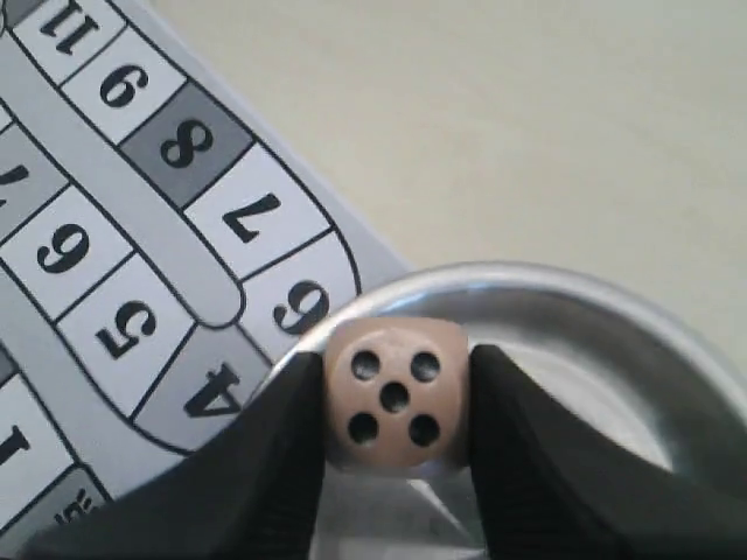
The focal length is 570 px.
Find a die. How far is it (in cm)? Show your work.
Pixel: (395, 370)
Edges: (396, 317), (396, 475)
Size in pixels = 475 − 317 = 158 px
Actual size ≈ 3.1 cm
Depth = focal length × actual size ÷ size in pixels = 570 × 3.1 ÷ 158 = 11.2 cm
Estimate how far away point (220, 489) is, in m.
0.07
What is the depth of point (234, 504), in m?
0.06
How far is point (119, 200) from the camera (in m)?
0.26
